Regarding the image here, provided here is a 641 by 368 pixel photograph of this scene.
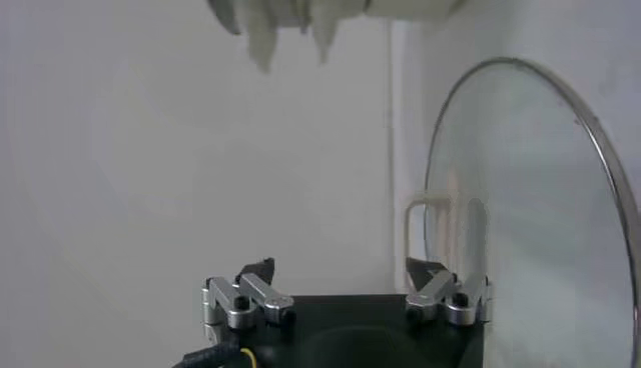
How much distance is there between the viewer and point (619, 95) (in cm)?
14.8

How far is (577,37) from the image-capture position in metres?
0.170

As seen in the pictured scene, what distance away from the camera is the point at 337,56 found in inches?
23.98

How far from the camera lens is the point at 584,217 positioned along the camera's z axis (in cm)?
16.9

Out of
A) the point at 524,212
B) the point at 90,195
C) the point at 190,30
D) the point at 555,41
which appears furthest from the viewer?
the point at 90,195

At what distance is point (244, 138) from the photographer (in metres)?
0.628

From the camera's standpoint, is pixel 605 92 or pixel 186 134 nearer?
pixel 605 92

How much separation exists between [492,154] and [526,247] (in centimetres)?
7.6

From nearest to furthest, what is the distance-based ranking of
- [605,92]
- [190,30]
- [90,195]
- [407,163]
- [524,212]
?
1. [605,92]
2. [524,212]
3. [407,163]
4. [190,30]
5. [90,195]

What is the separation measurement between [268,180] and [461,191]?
1.322 feet

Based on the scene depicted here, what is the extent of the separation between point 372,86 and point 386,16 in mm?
318

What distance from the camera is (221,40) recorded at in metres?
0.606

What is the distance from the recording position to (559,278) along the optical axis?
0.188 m

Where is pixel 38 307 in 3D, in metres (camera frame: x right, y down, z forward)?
(-0.590, 0.249, 0.674)

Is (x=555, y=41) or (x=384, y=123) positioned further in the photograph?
(x=384, y=123)

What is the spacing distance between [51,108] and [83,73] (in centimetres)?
9.4

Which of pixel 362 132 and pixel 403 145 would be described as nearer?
pixel 403 145

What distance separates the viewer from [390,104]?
0.613 m

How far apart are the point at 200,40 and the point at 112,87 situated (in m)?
0.191

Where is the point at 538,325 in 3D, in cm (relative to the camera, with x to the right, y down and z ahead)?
(13.7, 8.8, 20.8)

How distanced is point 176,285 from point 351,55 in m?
0.566

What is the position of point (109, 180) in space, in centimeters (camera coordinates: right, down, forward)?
(-42.0, -1.3, 64.1)

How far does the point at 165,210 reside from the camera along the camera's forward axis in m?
0.645
